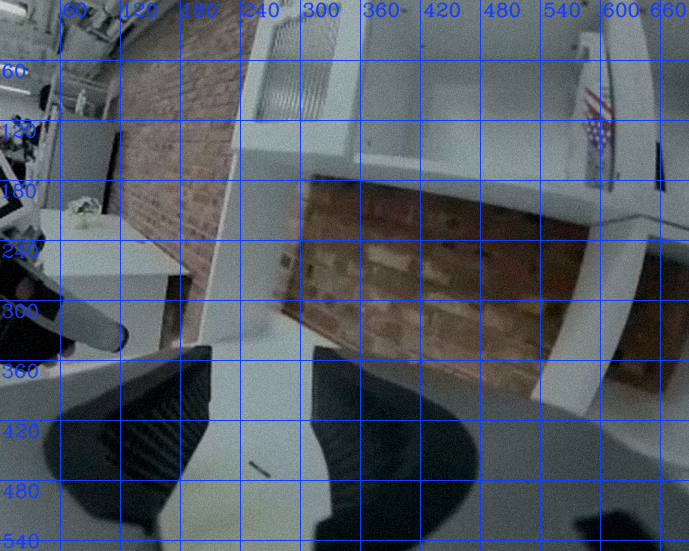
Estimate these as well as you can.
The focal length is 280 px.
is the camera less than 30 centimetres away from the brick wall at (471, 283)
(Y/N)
N
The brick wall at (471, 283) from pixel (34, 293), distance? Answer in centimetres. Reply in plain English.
roughly 72.0 centimetres
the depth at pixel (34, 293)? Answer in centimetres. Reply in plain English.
Pixel (34, 293) sits about 11.9 centimetres away.
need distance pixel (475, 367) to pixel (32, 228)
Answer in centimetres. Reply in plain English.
Just about 79.0 centimetres.
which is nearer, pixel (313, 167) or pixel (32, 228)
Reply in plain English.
Pixel (32, 228) is in front.
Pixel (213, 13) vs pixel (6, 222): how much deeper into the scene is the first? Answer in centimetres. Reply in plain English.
Close to 89.1 centimetres.
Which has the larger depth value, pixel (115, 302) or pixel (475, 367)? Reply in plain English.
It would be pixel (115, 302).
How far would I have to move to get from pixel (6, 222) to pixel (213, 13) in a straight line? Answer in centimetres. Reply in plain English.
Close to 171.2 centimetres.
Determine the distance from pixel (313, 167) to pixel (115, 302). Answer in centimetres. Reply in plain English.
Roughly 95.3 centimetres in a straight line.
